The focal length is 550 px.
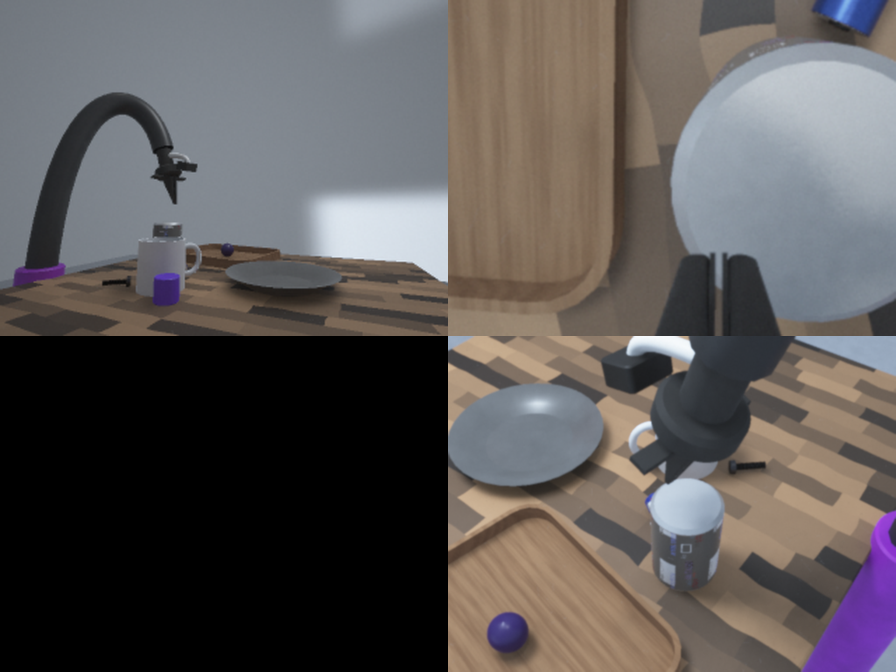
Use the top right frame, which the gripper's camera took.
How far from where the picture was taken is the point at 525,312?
253mm

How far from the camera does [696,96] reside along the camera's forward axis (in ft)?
0.79

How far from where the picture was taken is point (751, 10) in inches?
9.04

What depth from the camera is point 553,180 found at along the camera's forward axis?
25.7 cm

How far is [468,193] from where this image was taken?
10.41 inches

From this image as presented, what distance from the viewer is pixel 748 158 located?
13.4cm

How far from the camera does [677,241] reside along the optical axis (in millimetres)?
260

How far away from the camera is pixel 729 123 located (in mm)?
132
